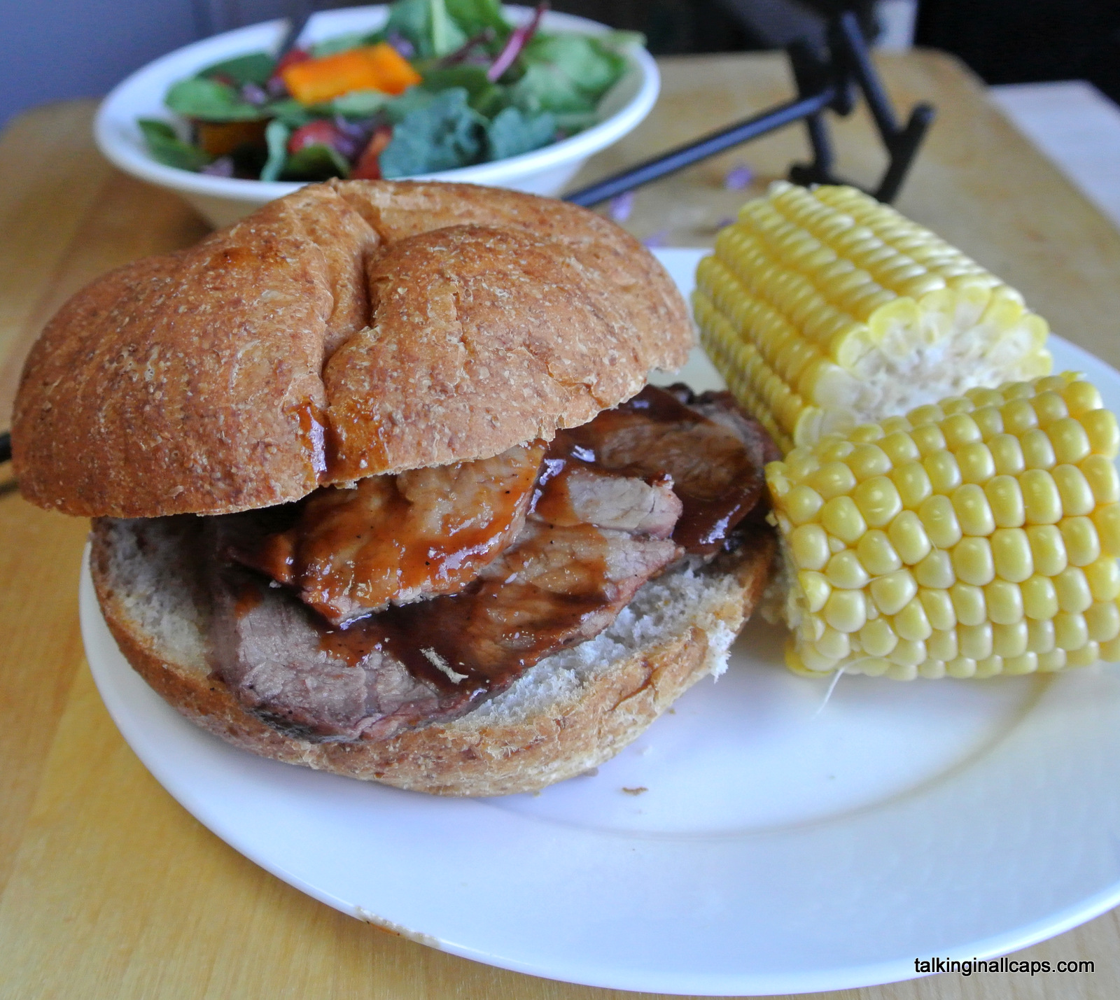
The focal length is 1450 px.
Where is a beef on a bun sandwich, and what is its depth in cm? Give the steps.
Position in the image: (404, 484)
Endpoints: (24, 383), (763, 579)
Apparent size = √((763 − 24)² + (579 − 383)²) = 765 px
Physical size ≈ 12.3 cm
Depth = focal length × physical size ÷ apparent size = 1450 × 12.3 ÷ 765 = 23.3 cm
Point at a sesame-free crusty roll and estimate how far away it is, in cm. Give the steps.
Position in the image: (337, 350)
Endpoints: (18, 417), (668, 277)
Apparent size = √((668 − 18)² + (417 − 277)²) = 665 px
Physical size ≈ 10.3 cm
Depth = focal length × physical size ÷ apparent size = 1450 × 10.3 ÷ 665 = 22.5 cm
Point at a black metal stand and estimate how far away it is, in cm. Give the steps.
Position in the image: (806, 108)
Endpoints: (565, 195), (927, 104)
Apparent size = √((927 − 565)² + (195 − 104)²) = 373 px
Physical size ≈ 10.8 cm
Depth = focal length × physical size ÷ apparent size = 1450 × 10.8 ÷ 373 = 42.0 cm
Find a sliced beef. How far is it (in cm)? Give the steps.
Position in the image: (476, 550)
Endpoints: (216, 671), (767, 438)
Apparent size = √((767 − 216)² + (671 − 438)²) = 598 px
Physical size ≈ 9.7 cm
Depth = focal length × physical size ÷ apparent size = 1450 × 9.7 ÷ 598 = 23.5 cm
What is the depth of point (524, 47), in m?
0.442
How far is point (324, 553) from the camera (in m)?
0.233
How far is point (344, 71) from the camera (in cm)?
42.4
